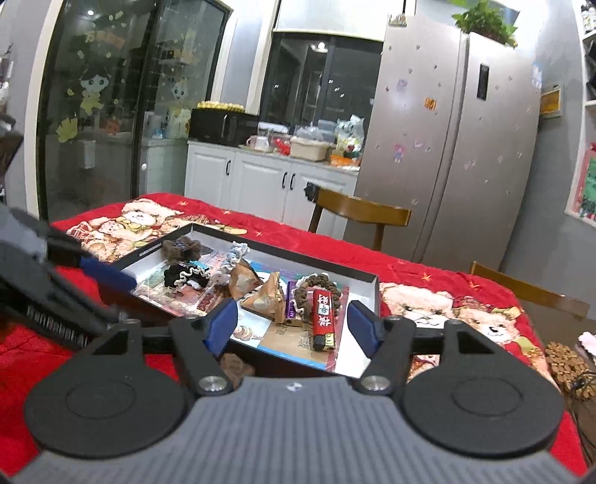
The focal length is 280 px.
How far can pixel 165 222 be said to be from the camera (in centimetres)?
53.9

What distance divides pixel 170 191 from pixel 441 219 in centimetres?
203.6

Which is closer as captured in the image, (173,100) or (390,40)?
(390,40)

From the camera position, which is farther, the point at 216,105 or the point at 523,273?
the point at 216,105

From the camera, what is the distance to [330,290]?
1.115 feet

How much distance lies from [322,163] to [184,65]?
138.0cm

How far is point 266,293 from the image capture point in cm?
31.6

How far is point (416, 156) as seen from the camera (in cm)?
122.8

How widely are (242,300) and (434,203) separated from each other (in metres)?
1.23

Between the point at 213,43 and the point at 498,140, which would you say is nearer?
the point at 498,140

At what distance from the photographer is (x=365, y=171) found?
134.0 centimetres

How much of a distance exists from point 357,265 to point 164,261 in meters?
0.34

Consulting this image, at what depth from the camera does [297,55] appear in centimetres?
201.9

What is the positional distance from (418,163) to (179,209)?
3.654ft

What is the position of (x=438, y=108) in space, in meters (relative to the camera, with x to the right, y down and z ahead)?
(0.697, -0.629, 1.116)

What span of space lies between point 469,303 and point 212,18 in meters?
2.66

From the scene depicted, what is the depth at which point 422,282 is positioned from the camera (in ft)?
1.55

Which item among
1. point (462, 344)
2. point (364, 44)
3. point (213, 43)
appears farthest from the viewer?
point (213, 43)

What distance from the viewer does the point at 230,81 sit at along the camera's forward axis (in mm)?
2158

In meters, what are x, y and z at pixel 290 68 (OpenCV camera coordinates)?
(-0.043, -1.464, 2.088)

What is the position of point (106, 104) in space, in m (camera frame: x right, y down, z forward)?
(-1.181, -0.833, 1.288)

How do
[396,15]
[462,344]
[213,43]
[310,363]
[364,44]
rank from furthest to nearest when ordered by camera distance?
[213,43]
[364,44]
[396,15]
[310,363]
[462,344]

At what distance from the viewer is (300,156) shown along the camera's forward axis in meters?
1.86
